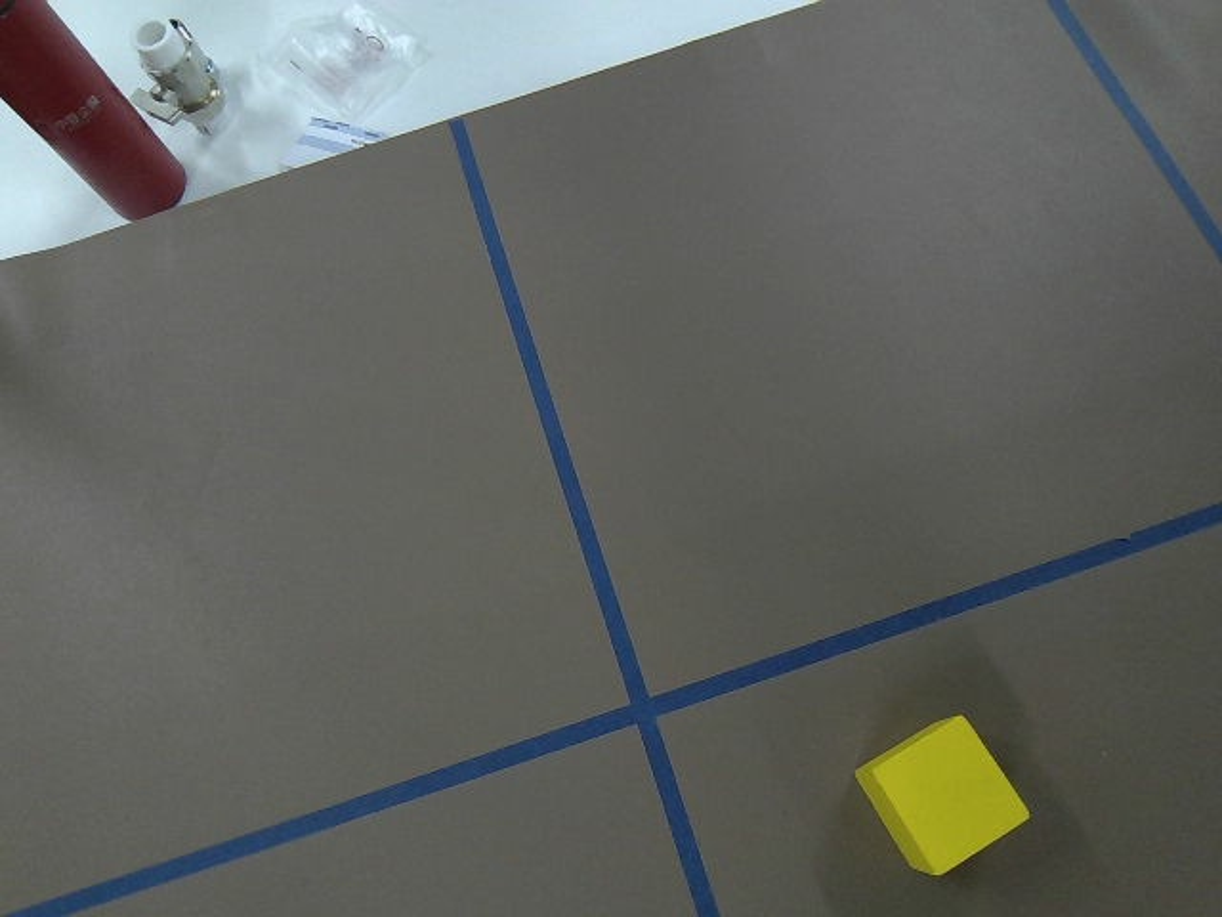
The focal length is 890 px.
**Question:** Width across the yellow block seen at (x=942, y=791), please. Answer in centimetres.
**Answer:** 6.3 centimetres.

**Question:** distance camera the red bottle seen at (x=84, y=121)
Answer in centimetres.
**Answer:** 61.4 centimetres.

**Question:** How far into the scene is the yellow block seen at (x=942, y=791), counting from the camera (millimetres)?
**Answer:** 390 millimetres.

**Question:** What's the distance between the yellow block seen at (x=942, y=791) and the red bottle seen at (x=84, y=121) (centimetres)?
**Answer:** 67.7 centimetres.

